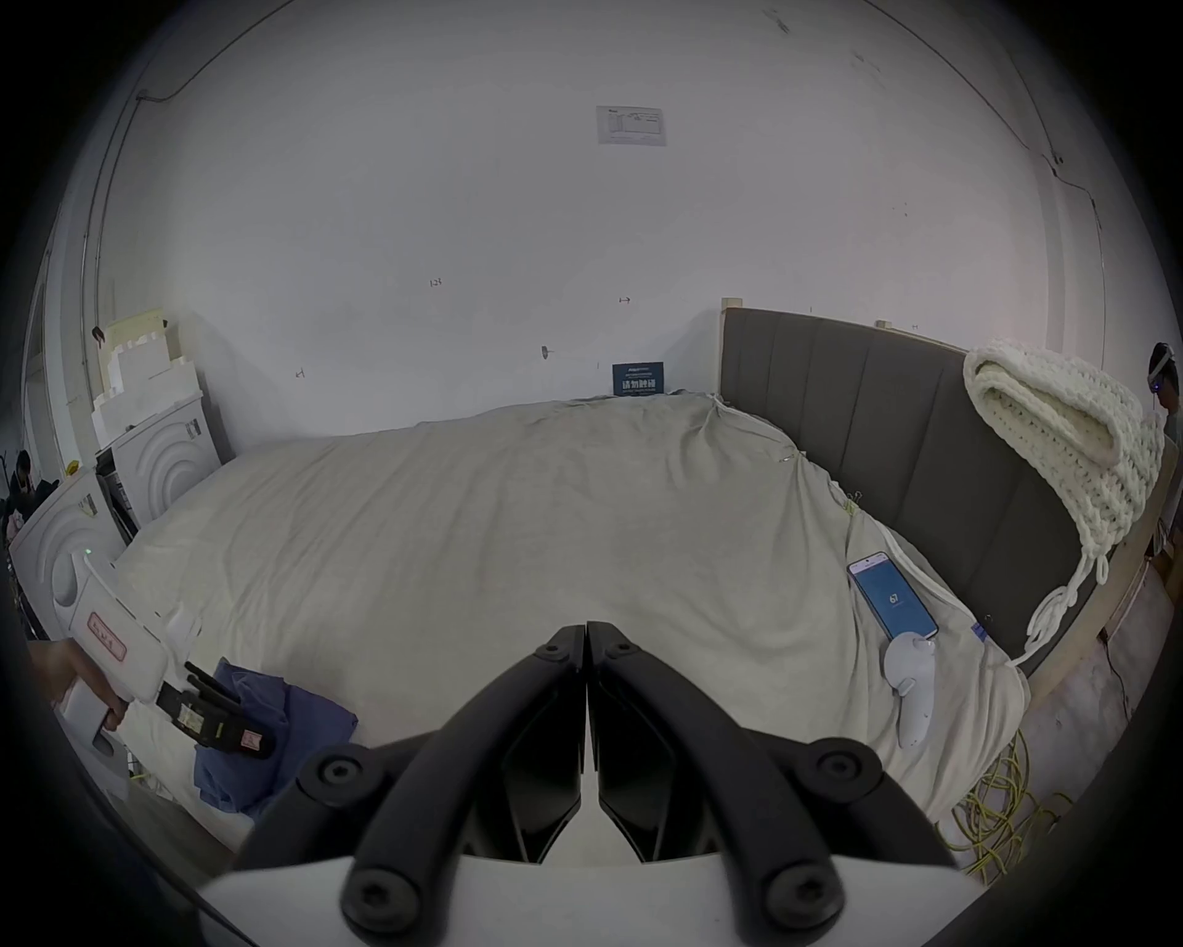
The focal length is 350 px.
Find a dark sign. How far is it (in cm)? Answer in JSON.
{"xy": [638, 376], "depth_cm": 116.6}
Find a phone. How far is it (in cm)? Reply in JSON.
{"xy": [889, 597], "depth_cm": 31.5}
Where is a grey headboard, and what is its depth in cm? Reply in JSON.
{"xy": [877, 405], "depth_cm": 43.3}
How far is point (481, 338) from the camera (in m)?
1.062
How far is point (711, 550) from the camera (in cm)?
45.7
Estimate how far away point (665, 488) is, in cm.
60.2
